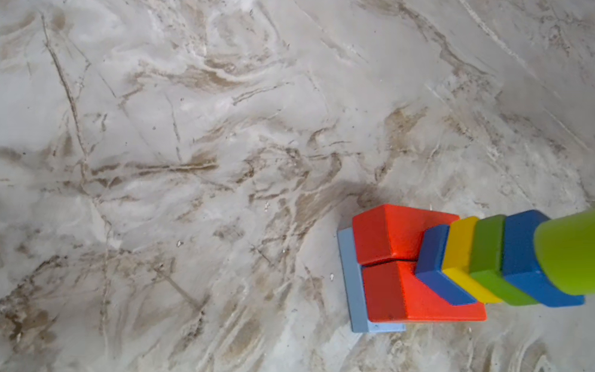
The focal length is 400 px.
Of the surface at (290, 162) and the surface at (1, 55), the camera is farther from the surface at (290, 162).
The distance of the surface at (326, 345) from the surface at (290, 162) is about 11.1 centimeters.
The surface at (225, 271) sits 23.5 centimeters from the camera.
Judging by eye, the surface at (326, 345) is 25.8 centimeters from the camera.
From the lens, the surface at (420, 279) is about 24.9 centimeters away.
distance from the surface at (420, 279) to the surface at (368, 186) is roughly 8.6 centimeters
The estimated depth of the surface at (368, 186) from the camera is 31.9 centimeters.
The camera sees the surface at (333, 217) at a depth of 29.2 centimeters.
